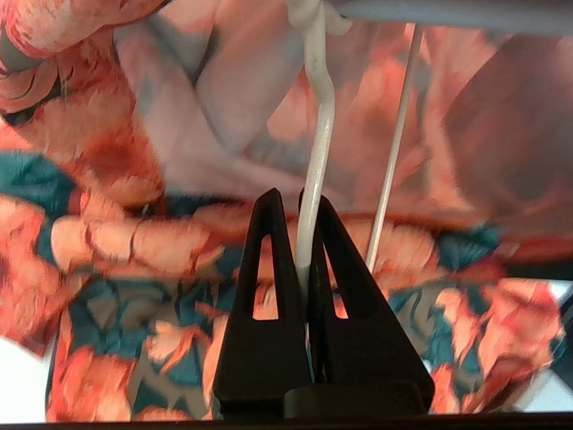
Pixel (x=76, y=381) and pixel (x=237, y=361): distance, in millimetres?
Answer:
218
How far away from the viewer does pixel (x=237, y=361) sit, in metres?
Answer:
0.077
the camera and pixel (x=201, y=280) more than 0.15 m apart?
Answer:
yes
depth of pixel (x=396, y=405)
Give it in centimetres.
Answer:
6.4
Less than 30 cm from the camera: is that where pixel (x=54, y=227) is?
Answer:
yes
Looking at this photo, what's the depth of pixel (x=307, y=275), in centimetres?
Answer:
10.0
